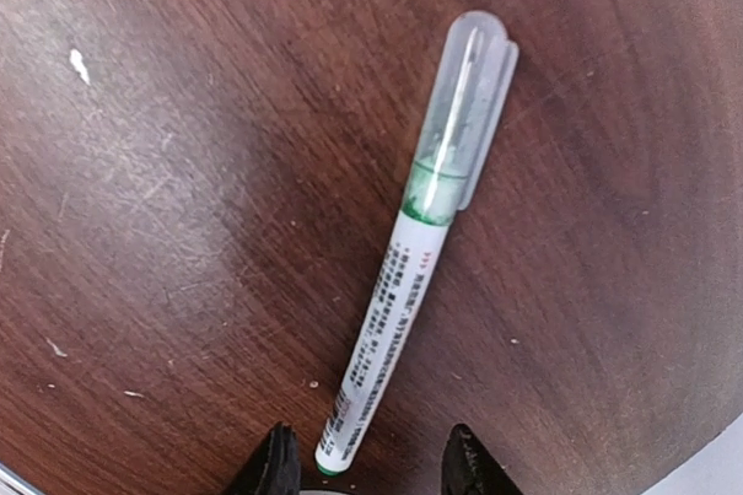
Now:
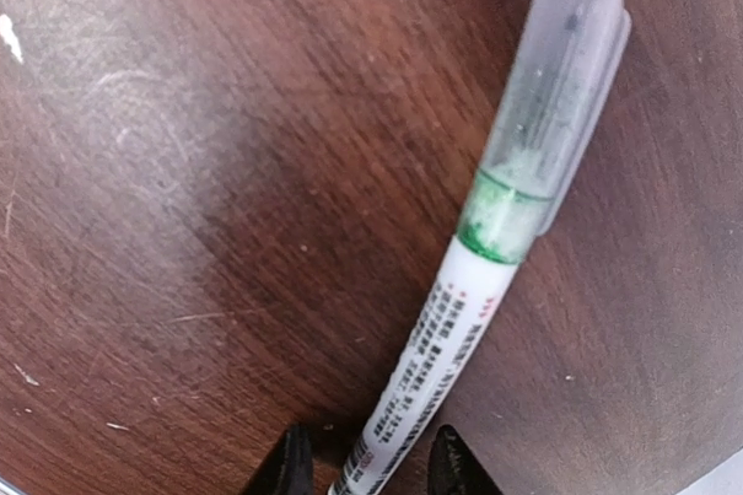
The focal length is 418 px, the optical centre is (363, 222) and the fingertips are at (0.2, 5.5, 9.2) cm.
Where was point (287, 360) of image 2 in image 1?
[281, 318]
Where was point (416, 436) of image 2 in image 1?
[384, 380]
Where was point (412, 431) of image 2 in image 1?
[380, 374]
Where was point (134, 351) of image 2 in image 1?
[157, 316]
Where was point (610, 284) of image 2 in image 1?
[536, 255]
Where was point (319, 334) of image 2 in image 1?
[305, 294]
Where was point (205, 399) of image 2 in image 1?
[213, 359]
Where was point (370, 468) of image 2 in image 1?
[349, 416]
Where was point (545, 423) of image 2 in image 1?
[501, 387]
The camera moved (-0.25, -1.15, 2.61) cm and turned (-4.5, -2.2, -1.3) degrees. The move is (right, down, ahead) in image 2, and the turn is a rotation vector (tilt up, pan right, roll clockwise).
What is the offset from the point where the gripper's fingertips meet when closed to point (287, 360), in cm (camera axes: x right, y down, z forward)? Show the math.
In image 1: (281, 318)
Lens distortion: small
Corrected for the turn = (281, 318) rotated by (4.5, 2.2, 1.3) degrees = (297, 282)
Disparity in y = 282 - 360 = -78 px
Pixels from centre = 282 - 222 = 60 px
Depth = (focal length · move down - pixels from centre · move ahead) / disparity = (418 · (-1.15) - 60 · 2.61) / (-78) = (-480.7 - 156.6) / (-78) = -637.3 / (-78) = 8.2 cm
Right of the camera ≈ -1.6 cm
Down from the camera ≈ 2.8 cm
From the fingertips = (right, down, depth) - fingertips = (-1.6, 2.8, 8.2) - (0.2, 5.5, 9.2) = (-1.8, -2.7, -1.0) cm
If I closed now, would that point be between the fingertips? no
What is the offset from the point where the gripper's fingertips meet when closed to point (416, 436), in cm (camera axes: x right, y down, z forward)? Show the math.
In image 1: (384, 380)
Lens distortion: too large to triangulate
Depth by eye ≈ 7.9 cm
Right of the camera ≈ 1.1 cm
Down from the camera ≈ 4.5 cm
From the fingertips = (right, down, depth) - fingertips = (1.1, 4.5, 7.9) - (0.2, 5.5, 9.2) = (0.9, -1.0, -1.3) cm
If I closed now, would that point be between the fingertips? maybe
